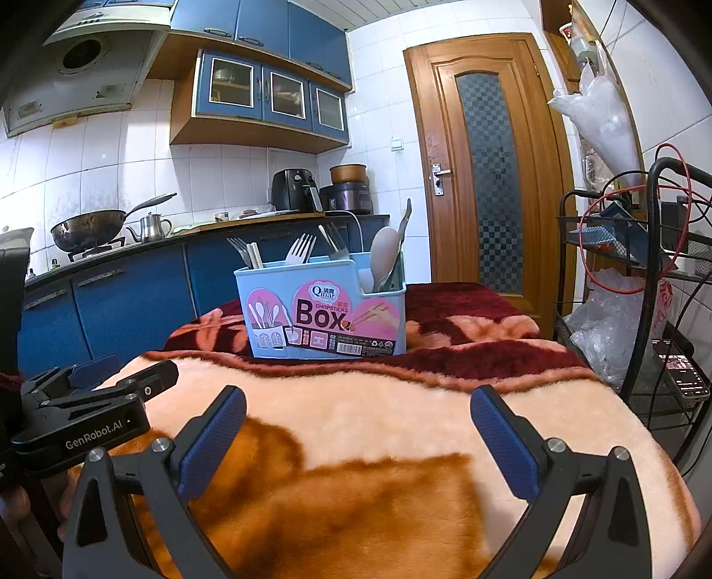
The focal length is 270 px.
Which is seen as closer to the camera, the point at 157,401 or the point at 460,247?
the point at 157,401

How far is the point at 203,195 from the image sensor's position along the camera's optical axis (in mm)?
1148

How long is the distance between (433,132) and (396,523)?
1.601 m

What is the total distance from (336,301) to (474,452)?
191 millimetres

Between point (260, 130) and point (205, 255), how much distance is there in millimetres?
828

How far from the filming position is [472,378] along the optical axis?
222mm

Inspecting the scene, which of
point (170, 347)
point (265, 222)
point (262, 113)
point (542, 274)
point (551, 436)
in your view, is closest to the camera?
point (551, 436)

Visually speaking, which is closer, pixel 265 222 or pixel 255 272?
pixel 255 272

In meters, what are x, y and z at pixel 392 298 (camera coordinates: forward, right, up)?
(0.273, 0.036, 0.011)

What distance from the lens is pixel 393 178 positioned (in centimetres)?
153.8

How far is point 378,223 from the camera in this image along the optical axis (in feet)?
5.214

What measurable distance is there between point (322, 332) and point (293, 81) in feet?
5.194

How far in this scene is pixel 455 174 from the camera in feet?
4.132

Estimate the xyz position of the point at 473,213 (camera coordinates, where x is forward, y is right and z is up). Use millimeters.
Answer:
(1288, 614, 505)

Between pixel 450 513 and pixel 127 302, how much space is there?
83.1 cm

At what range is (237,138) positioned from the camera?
1.146m

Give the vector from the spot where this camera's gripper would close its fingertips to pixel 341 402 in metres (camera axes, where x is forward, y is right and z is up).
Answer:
(0.084, -0.013, -0.039)

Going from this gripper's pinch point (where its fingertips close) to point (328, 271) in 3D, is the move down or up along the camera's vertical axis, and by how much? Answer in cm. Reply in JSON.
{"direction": "up", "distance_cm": 7.4}

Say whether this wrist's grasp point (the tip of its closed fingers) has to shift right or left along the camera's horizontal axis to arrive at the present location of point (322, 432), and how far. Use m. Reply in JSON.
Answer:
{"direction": "left", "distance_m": 0.026}

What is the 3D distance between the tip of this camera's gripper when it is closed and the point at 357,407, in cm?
8.7

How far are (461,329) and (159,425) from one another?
356 millimetres

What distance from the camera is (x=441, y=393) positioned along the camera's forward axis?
209mm

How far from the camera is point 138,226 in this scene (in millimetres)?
878

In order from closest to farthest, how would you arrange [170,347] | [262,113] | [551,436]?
[551,436]
[170,347]
[262,113]

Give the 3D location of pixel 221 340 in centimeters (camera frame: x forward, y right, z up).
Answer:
(37.8, -20.5, -4.7)

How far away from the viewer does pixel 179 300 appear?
2.298ft

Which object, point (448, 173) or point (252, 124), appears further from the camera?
point (448, 173)
